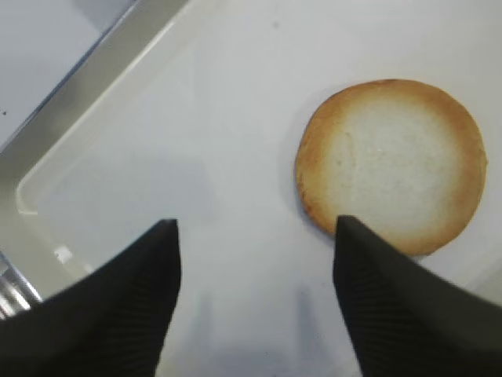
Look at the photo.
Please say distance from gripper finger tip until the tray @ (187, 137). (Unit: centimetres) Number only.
13.1

